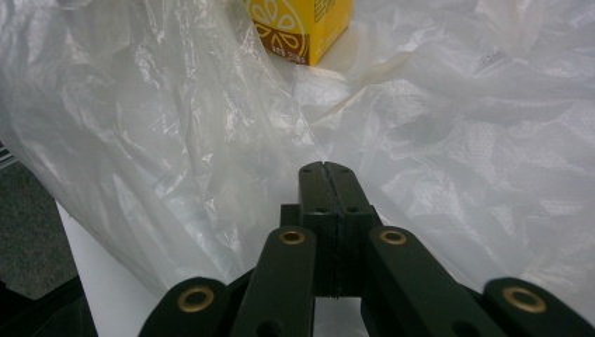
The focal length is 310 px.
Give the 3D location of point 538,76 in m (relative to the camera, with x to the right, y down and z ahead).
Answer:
(0.109, -0.041, 0.136)

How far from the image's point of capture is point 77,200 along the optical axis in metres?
0.104

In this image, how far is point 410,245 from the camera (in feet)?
0.218

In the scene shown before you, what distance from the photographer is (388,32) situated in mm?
160

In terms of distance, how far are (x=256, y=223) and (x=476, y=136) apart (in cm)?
9.4

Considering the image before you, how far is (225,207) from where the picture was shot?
10.0 centimetres

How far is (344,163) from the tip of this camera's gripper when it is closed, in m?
0.015

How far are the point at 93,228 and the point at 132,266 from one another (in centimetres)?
2.0

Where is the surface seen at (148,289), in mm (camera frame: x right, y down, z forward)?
(-43, 35, 88)

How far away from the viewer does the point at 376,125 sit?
0.129m

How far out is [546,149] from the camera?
11.6 centimetres

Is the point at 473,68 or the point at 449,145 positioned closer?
the point at 449,145

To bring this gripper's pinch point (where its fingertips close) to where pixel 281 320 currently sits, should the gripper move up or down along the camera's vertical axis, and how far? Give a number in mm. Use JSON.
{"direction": "down", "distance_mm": 17}

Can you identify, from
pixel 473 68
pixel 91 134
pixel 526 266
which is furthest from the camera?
pixel 473 68

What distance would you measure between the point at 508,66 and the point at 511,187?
0.218ft

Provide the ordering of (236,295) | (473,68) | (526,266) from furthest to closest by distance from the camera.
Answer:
(473,68) > (526,266) > (236,295)

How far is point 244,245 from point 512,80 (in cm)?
13.6

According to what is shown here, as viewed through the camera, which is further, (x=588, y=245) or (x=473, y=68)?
(x=473, y=68)

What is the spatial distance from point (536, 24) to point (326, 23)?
4.37 inches

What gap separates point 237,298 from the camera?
6.0 cm

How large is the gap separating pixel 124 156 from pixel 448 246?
119 mm

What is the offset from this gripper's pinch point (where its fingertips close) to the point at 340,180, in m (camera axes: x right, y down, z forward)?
(0.004, -0.003, -0.024)

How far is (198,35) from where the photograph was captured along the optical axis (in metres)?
0.148

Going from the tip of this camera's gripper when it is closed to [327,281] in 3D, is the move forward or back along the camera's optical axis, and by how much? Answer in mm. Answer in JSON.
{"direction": "back", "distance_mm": 35}

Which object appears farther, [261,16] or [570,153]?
[261,16]

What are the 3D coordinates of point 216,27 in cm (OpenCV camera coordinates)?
(-3.9, -6.9, 14.9)

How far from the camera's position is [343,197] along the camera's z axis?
0.080 meters
